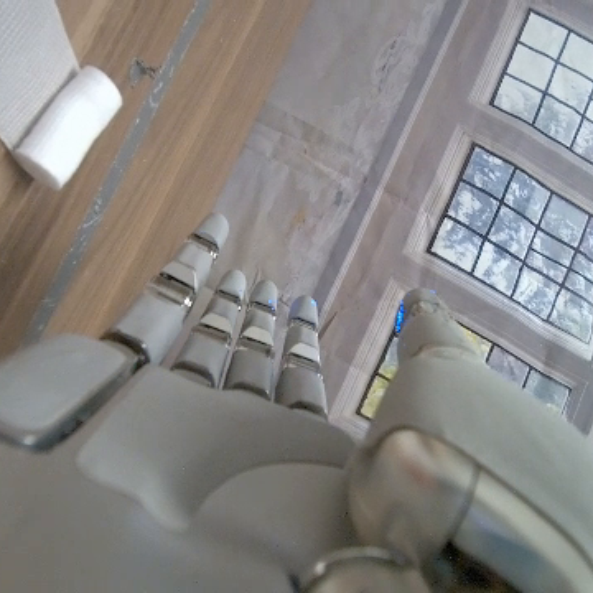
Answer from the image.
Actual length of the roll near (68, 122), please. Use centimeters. 5.7 cm
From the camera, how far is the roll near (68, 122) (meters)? 0.167 m
